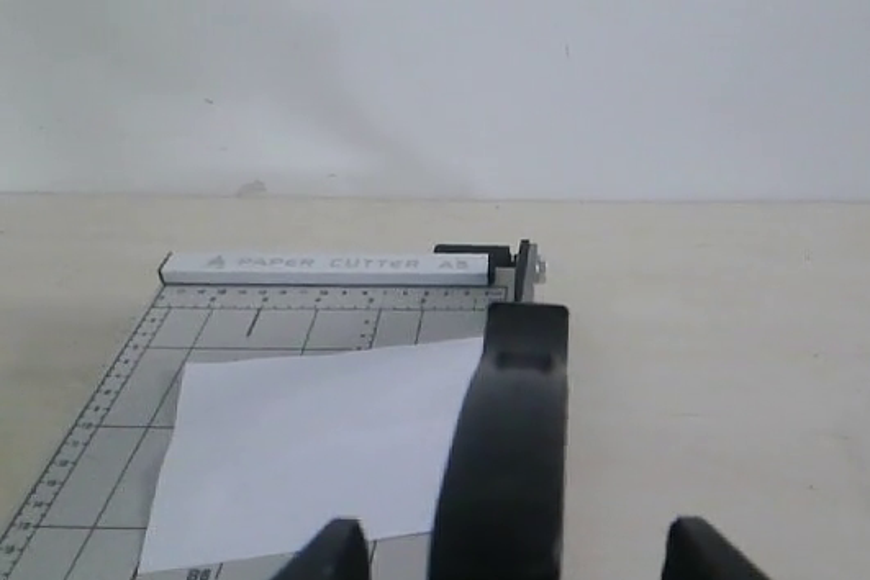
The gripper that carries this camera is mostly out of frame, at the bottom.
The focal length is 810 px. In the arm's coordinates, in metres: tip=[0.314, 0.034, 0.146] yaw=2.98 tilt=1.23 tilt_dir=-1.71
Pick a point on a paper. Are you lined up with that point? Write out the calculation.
Paper: pixel (285, 446)
Spot straight below the gripper: (517, 574)
Offset right in the image: about -0.096 m
Offset up in the image: about 0.152 m
Image right, in the arm's axes = (cos(yaw), sin(yaw)) = (cos(2.98), sin(2.98)) = (-0.987, 0.161)
Image up, in the arm's axes = (-sin(yaw), cos(yaw)) = (-0.161, -0.987)
Move = offset right * image right + offset up * image up = -0.096 * (-0.987, 0.161) + 0.152 * (-0.161, -0.987) = (0.070, -0.165) m
New position = tip + move = (0.314, 0.034) + (0.070, -0.165) = (0.384, -0.131) m
Distance to move = sqrt(0.070^2 + (-0.165)^2) = 0.179 m
Lined up (within 0.02 m)? 0.179 >= 0.02, so no
